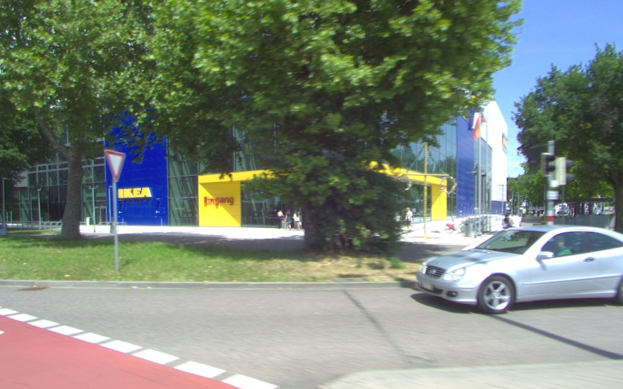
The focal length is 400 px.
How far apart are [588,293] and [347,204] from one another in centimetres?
643

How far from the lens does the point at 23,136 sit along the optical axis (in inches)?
1793

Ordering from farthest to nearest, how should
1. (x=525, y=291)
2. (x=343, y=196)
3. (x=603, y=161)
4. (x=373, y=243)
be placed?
(x=603, y=161) > (x=373, y=243) > (x=343, y=196) > (x=525, y=291)

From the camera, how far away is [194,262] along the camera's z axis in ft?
37.1

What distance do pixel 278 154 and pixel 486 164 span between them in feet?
77.3

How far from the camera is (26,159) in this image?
137 feet

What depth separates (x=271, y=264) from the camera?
11.1m

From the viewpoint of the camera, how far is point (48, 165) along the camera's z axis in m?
55.9

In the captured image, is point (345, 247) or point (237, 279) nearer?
point (237, 279)

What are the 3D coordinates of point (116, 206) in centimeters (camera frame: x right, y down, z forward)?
(-2367, 140, 4830)

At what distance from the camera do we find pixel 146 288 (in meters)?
8.72

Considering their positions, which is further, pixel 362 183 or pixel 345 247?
pixel 345 247

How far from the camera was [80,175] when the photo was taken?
20979 mm

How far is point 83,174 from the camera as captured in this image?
21106mm

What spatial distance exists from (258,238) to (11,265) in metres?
17.7

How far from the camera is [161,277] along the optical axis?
9.42m

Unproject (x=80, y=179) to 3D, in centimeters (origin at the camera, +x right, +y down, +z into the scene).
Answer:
(-1213, -75, 2096)

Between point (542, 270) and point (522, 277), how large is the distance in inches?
15.4

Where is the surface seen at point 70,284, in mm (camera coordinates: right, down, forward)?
(-5564, 1986, 9059)

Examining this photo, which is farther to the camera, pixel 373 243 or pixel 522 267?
pixel 373 243

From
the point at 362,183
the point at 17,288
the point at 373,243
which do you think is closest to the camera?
the point at 17,288

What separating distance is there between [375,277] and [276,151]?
457 cm

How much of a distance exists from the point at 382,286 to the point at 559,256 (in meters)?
3.63
